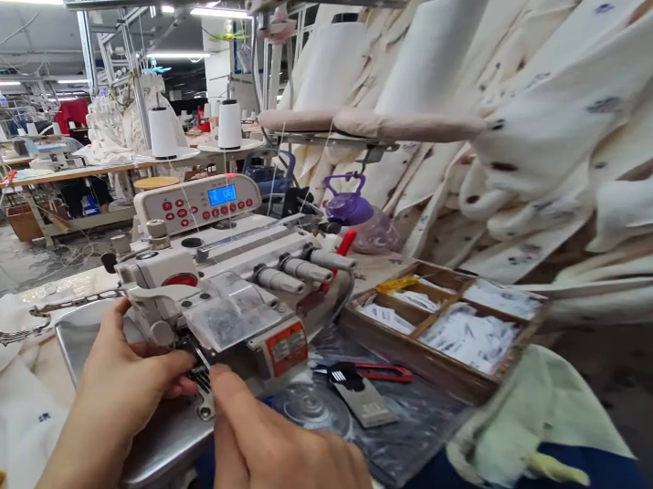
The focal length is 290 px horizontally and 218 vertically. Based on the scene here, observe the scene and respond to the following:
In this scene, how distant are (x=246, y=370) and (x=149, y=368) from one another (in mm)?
141

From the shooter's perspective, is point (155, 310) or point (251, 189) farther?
point (251, 189)

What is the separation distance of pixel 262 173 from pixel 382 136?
19.3 cm

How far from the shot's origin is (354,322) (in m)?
0.433

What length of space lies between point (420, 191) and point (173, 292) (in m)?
0.618

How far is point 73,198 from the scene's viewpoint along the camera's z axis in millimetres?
1604

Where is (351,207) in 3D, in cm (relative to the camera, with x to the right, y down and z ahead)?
(3.8, -8.4, 55.8)

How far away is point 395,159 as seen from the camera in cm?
67.9

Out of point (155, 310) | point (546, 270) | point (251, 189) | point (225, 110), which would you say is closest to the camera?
point (155, 310)

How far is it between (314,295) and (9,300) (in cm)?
46.8

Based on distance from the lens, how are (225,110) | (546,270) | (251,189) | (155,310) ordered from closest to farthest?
1. (155,310)
2. (251,189)
3. (225,110)
4. (546,270)

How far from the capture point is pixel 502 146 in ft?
1.742

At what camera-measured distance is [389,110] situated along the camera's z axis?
435 millimetres

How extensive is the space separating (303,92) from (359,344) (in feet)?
1.630

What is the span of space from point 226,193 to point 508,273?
556 mm

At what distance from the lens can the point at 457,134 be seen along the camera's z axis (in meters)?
0.425

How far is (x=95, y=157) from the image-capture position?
1535 millimetres

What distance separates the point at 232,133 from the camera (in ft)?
1.670

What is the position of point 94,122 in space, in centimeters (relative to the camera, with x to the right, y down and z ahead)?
(-158.5, -122.6, 157.7)

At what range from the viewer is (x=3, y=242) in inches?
62.85

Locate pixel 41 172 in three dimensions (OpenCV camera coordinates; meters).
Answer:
(-1.752, -0.624, 1.278)

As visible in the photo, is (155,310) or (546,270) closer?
(155,310)
